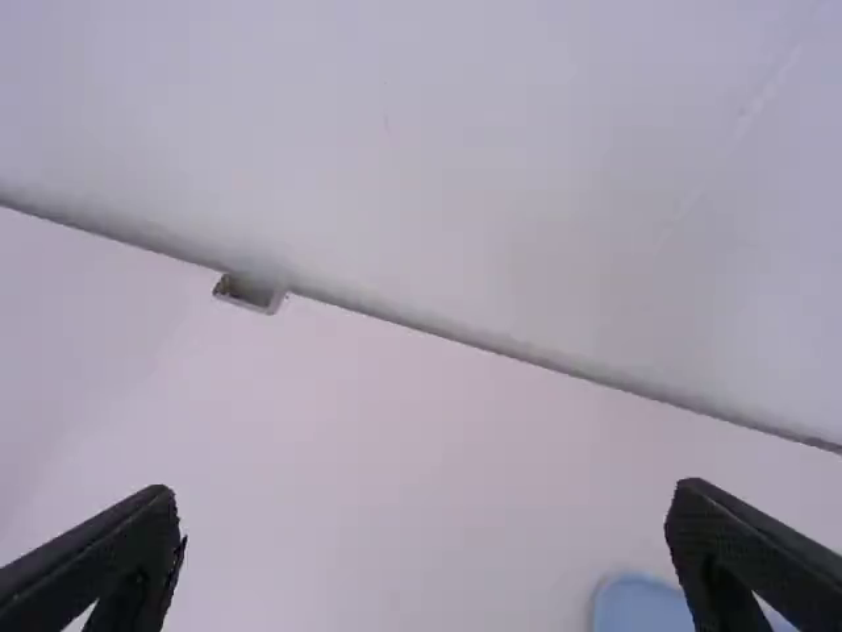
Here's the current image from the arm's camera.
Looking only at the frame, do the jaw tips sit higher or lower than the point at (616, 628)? higher
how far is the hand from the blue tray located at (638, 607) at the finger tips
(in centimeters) 36.8 centimeters
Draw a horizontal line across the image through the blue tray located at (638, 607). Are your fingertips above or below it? above
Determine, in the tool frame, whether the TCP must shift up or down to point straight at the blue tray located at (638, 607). down
